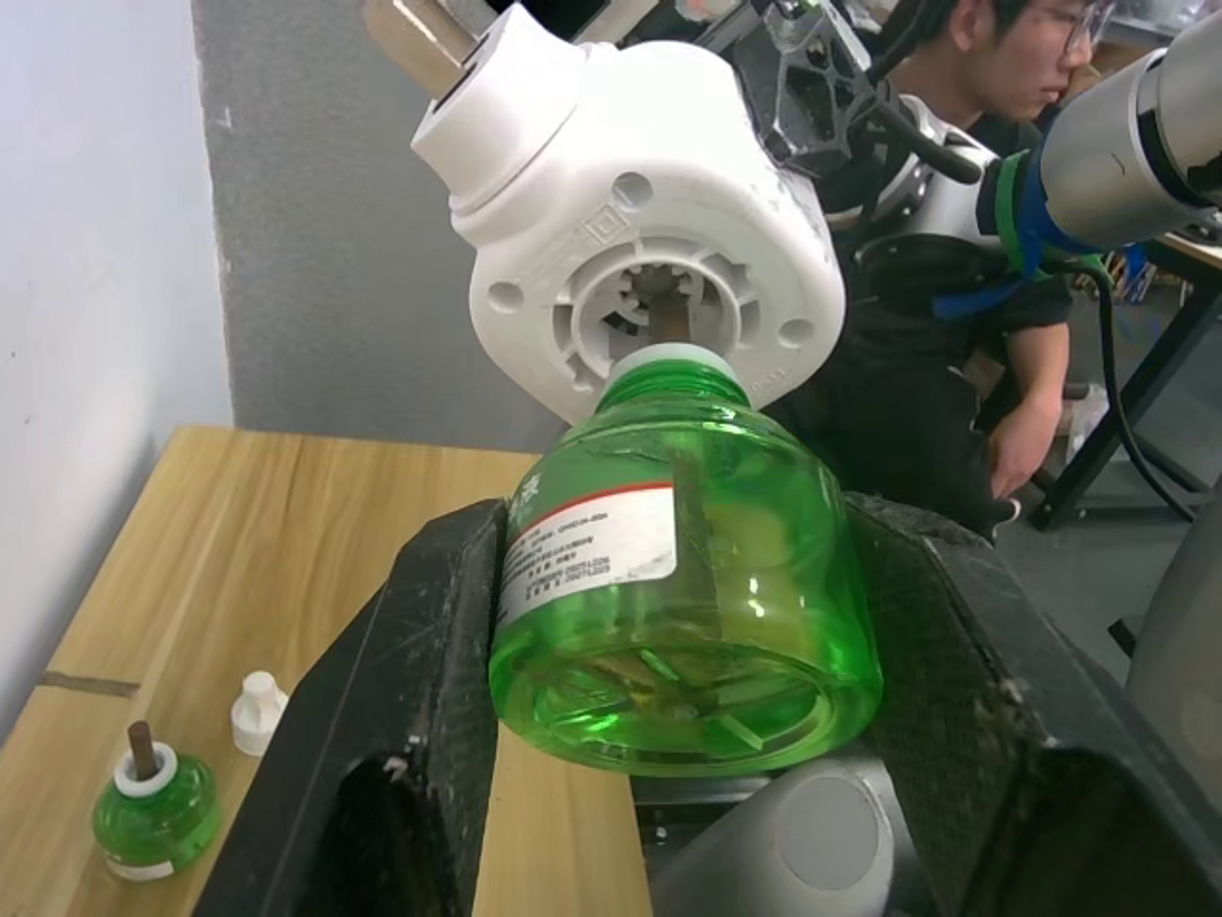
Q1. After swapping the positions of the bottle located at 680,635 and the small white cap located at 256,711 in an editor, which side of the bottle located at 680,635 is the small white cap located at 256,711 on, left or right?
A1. Right.

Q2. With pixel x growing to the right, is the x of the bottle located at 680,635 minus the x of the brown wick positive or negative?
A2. Positive.

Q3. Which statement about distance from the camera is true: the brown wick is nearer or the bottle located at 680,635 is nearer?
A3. The bottle is nearer.

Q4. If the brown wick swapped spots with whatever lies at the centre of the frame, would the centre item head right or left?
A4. Left.

